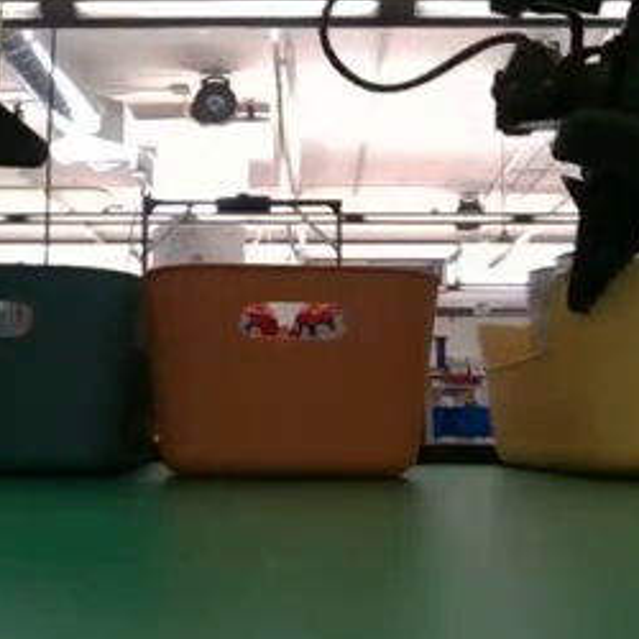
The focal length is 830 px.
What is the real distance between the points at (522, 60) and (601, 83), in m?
0.043
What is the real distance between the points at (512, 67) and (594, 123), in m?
0.078
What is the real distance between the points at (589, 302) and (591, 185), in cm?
7.2
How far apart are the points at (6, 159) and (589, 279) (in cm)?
31.3
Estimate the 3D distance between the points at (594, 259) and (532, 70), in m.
0.109
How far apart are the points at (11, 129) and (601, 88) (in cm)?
29.5
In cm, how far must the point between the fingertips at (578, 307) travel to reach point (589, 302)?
0.9
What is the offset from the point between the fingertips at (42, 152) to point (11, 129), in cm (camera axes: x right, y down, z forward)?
-1.1, -0.9, -0.7
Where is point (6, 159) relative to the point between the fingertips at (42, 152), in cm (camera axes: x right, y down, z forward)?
-1.7, 0.3, 0.3
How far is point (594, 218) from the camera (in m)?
0.457
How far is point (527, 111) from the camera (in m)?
0.457
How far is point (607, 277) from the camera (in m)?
0.464
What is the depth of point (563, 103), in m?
0.448
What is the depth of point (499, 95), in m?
0.453
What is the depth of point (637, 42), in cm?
43.1
